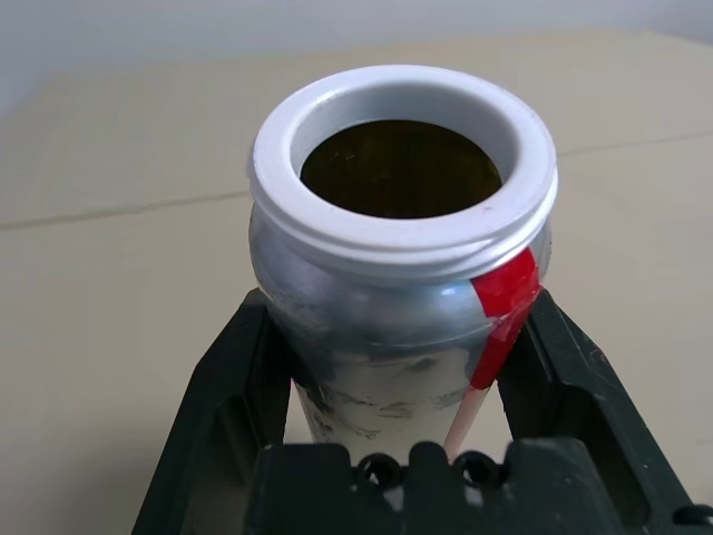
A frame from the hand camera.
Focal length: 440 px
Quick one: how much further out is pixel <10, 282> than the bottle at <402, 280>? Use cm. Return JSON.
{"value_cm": 23.4}
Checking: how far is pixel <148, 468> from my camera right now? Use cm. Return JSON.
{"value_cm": 20.0}
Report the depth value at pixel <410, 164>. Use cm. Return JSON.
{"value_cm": 9.7}
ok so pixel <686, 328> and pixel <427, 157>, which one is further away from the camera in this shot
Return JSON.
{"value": "pixel <686, 328>"}
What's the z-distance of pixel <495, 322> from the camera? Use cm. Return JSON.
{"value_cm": 7.4}
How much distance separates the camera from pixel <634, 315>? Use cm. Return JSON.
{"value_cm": 28.1}
